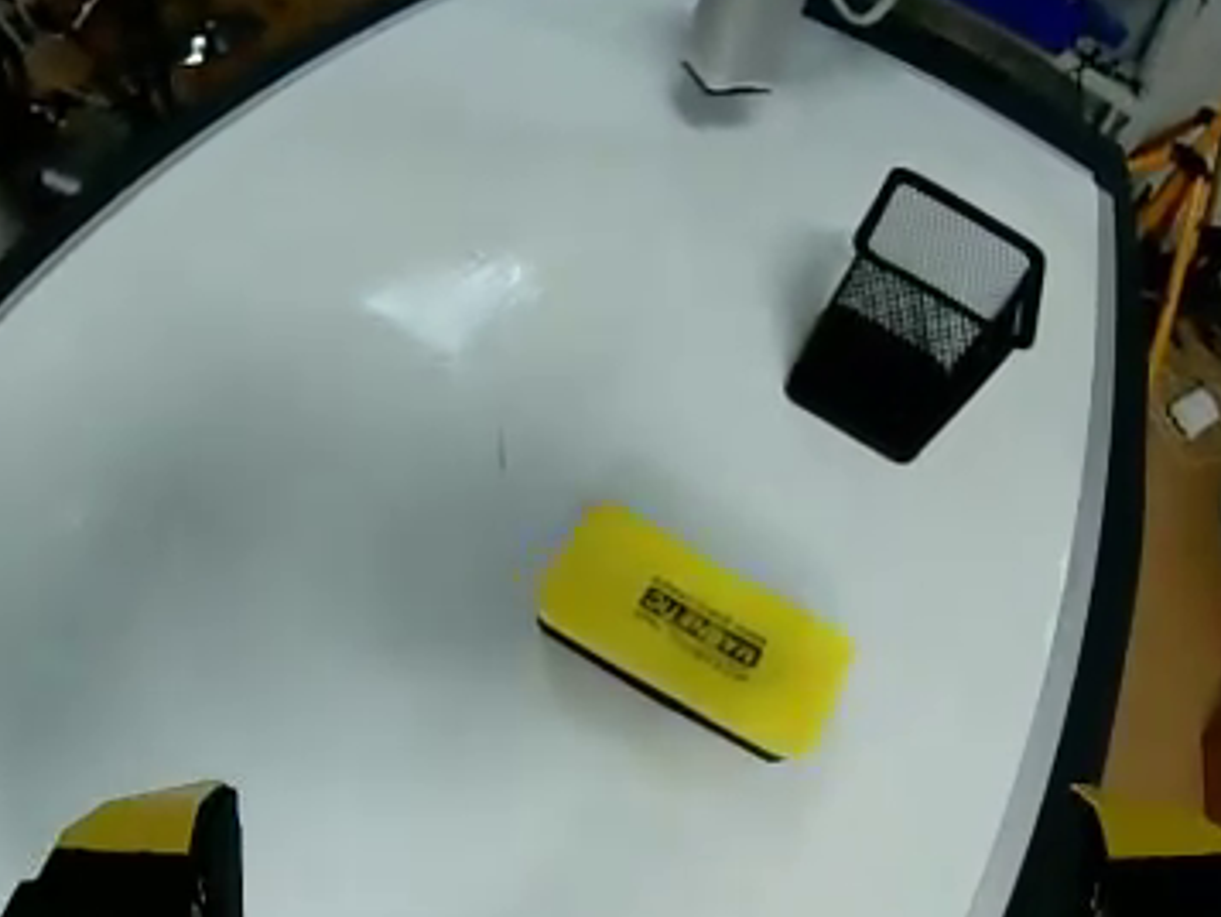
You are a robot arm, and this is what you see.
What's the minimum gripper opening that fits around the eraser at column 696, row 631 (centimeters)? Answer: 5.1 centimeters
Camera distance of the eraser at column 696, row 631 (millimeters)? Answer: 243 millimeters
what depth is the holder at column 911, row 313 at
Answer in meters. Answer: 0.258 meters
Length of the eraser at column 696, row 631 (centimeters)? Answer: 11.1 centimeters
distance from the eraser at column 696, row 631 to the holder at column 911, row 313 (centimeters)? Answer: 14.4 centimeters
